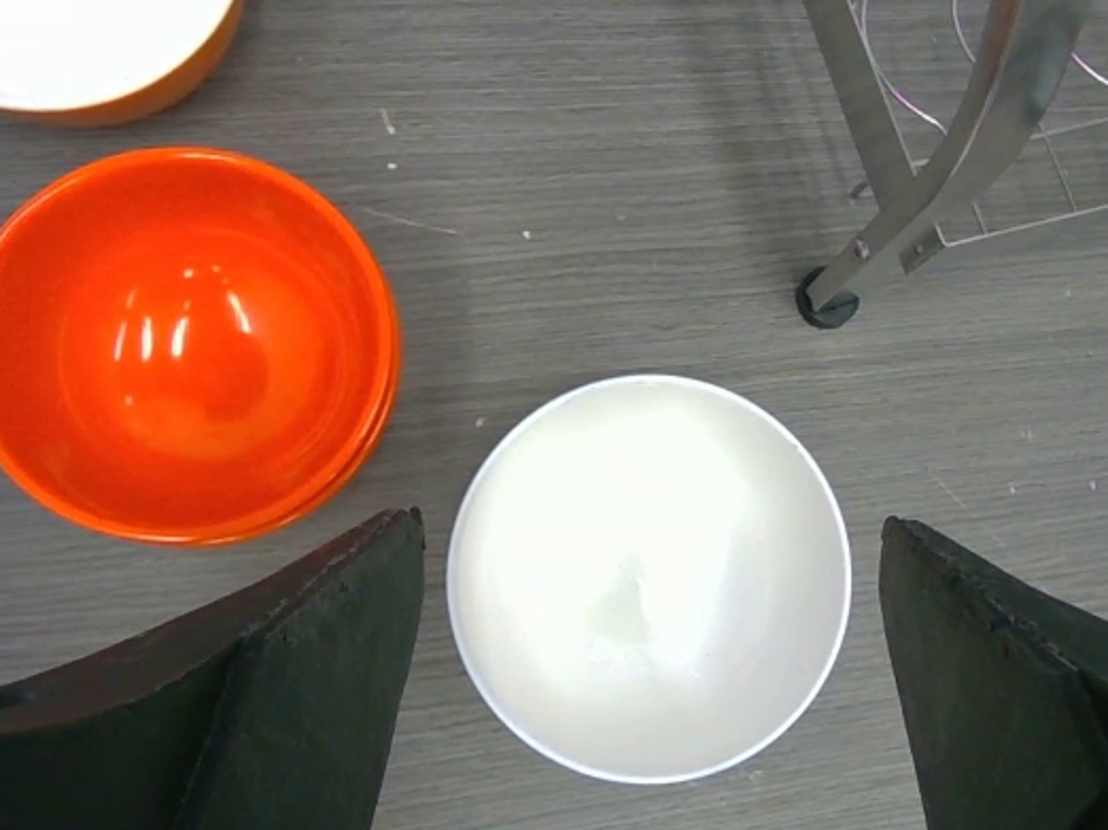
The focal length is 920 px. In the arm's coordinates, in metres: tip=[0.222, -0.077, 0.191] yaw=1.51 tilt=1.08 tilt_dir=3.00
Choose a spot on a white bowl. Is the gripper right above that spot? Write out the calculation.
White bowl: pixel (648, 567)
Spot straight below the gripper: (582, 567)
Error right in the picture ≈ 0.023 m
Error up in the picture ≈ 0.000 m
Picture right, in the arm's axes = (cos(yaw), sin(yaw)) = (cos(1.51), sin(1.51)) = (0.061, 0.998)
Picture up, in the arm's axes = (-sin(yaw), cos(yaw)) = (-0.998, 0.061)
Move = error right * picture right + error up * picture up = 0.023 * (0.061, 0.998) + 0.000 * (-0.998, 0.061) = (0.001, 0.023) m
Goal = tip + move = (0.222, -0.077) + (0.001, 0.023) = (0.223, -0.054) m
Distance to move = sqrt(0.001^2 + 0.023^2) = 0.023 m
Lined up (within 0.02 m)? 0.023 >= 0.02, so no
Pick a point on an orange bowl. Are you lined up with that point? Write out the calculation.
Orange bowl: pixel (179, 338)
Spot straight below the gripper: (582, 567)
Error right in the picture ≈ -0.124 m
Error up in the picture ≈ 0.067 m
Picture right, in the arm's axes = (cos(yaw), sin(yaw)) = (cos(1.51), sin(1.51)) = (0.061, 0.998)
Picture up, in the arm's axes = (-sin(yaw), cos(yaw)) = (-0.998, 0.061)
Move = error right * picture right + error up * picture up = -0.124 * (0.061, 0.998) + 0.067 * (-0.998, 0.061) = (-0.074, -0.120) m
Goal = tip + move = (0.222, -0.077) + (-0.074, -0.120) = (0.148, -0.197) m
Distance to move = sqrt((-0.074)^2 + (-0.120)^2) = 0.141 m
Lined up (within 0.02 m)? 0.141 >= 0.02, so no
